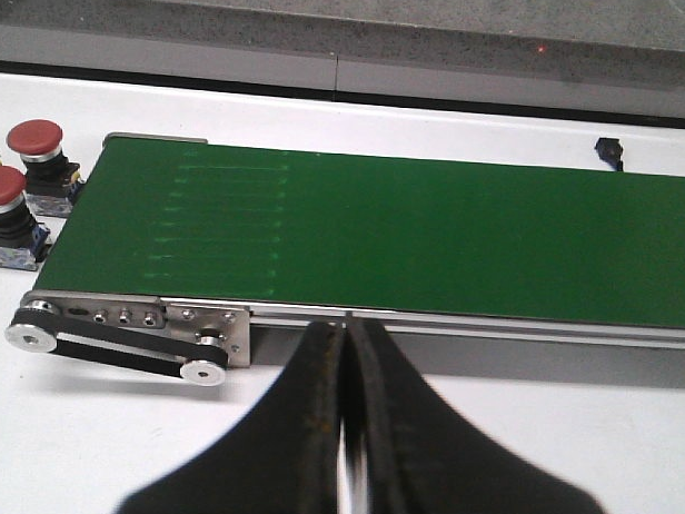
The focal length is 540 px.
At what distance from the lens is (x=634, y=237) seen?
39.2 cm

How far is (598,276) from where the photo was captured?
36.4 cm

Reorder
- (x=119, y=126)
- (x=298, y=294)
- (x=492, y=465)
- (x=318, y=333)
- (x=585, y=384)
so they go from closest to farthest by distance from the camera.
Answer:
1. (x=492, y=465)
2. (x=318, y=333)
3. (x=298, y=294)
4. (x=585, y=384)
5. (x=119, y=126)

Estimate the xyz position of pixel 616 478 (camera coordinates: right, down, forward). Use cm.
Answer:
(17.0, 13.7, 34.9)

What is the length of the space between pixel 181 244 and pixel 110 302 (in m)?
0.057

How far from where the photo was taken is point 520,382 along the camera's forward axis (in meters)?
0.390

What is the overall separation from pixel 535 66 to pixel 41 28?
50.5cm

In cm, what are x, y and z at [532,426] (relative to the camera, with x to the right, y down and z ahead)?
(12.5, 11.1, 36.8)

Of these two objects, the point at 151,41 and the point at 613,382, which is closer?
the point at 613,382

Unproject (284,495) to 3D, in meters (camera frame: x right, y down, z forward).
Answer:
(-0.006, 0.025, 0.059)

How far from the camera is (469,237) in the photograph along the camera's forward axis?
379mm

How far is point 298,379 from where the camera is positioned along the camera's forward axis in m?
0.090

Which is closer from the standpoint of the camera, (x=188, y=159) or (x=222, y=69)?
(x=188, y=159)

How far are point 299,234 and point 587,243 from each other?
0.201m

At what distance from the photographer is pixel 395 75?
57.6 cm

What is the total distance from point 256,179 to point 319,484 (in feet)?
1.162

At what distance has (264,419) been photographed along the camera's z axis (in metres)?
0.077

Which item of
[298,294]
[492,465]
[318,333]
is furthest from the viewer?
[298,294]

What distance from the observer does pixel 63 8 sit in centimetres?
52.4

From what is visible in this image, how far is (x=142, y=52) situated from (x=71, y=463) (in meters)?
0.412

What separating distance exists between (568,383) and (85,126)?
485 mm

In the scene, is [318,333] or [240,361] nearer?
[318,333]

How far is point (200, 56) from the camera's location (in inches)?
22.21
